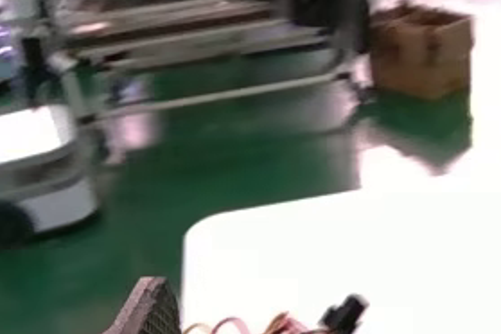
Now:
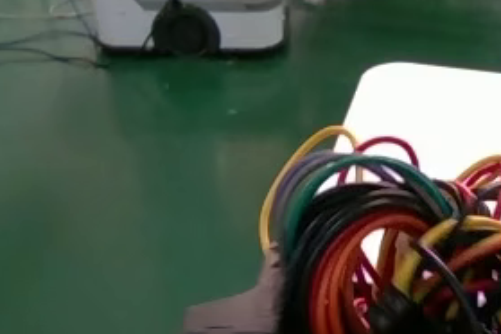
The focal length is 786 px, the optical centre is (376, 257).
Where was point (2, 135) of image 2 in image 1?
out of view
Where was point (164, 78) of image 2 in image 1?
out of view
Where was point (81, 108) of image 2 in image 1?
out of view
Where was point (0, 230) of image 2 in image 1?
out of view
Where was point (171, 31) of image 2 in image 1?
out of view
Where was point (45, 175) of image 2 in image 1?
out of view
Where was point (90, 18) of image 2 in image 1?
out of view
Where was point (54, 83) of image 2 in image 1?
out of view
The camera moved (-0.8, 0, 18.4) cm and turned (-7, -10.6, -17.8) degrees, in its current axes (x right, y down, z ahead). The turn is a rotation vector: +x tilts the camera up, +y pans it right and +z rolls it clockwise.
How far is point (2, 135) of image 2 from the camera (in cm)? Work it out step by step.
Same point in image 1: out of view, so can't triangulate
Depth ≈ 214.0 cm
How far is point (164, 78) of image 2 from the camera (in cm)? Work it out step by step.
Same point in image 1: out of view, so can't triangulate
Depth ≈ 241.0 cm
